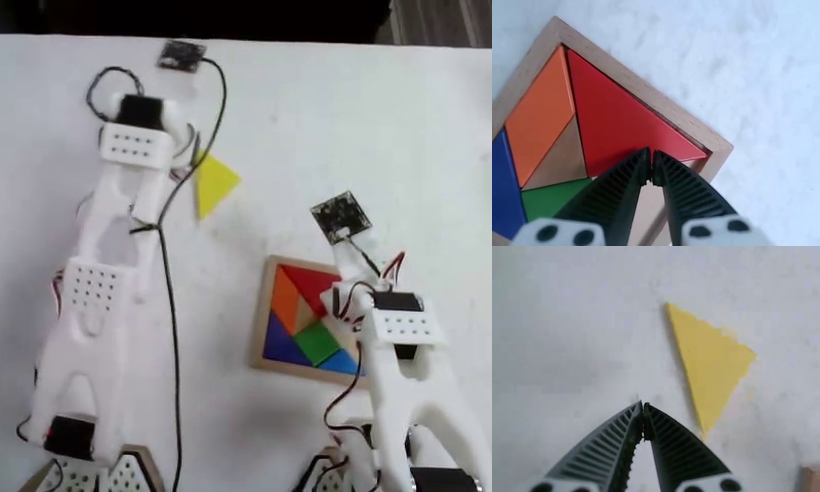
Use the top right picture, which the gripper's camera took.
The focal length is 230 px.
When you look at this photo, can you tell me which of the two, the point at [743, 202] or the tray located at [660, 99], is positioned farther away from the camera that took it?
That would be the point at [743, 202].
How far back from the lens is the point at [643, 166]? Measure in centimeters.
Around 11.7 centimeters.
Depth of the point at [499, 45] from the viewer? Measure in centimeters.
12.2 centimeters, roughly.
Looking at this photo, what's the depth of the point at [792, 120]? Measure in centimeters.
I'd estimate 15.7 centimeters.
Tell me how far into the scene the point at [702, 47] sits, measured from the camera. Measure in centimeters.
Roughly 14.2 centimeters.
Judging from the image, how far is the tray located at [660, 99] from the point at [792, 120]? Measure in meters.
Estimated: 0.092 meters.
